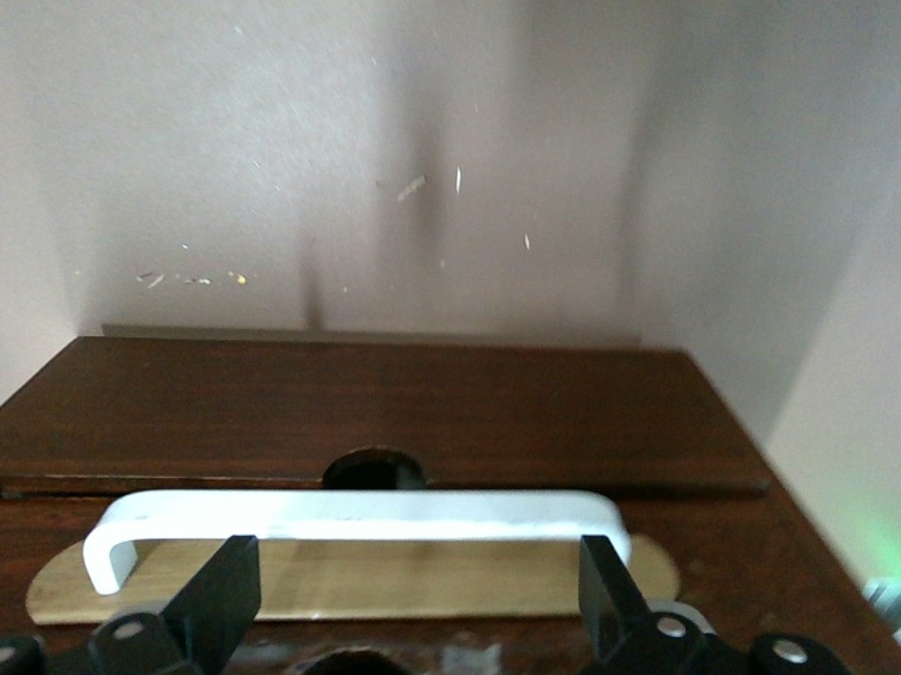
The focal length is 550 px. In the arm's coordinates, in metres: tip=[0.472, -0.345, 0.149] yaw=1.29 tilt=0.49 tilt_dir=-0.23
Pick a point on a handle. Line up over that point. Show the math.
Handle: pixel (354, 518)
Going straight down, the gripper lands at: (425, 301)
Error right in the picture ≈ -0.018 m
Error up in the picture ≈ 0.013 m (as if seen from straight overhead; perspective puts the point's pixel below the landing spot)
Picture right, in the arm's axes = (cos(yaw), sin(yaw)) = (cos(1.29), sin(1.29)) = (0.277, 0.961)
Picture up, in the arm's axes = (-sin(yaw), cos(yaw)) = (-0.961, 0.277)
Move = error right × picture right + error up × picture up = -0.018 × (0.277, 0.961) + 0.013 × (-0.961, 0.277) = (-0.017, -0.014) m
Target = tip + move = (0.472, -0.345) + (-0.017, -0.014) = (0.455, -0.359) m
Distance to move = √((-0.017)² + (-0.014)²) = 0.022 m
Lined up already (within 0.02 m)? 0.022 ≥ 0.02, so no
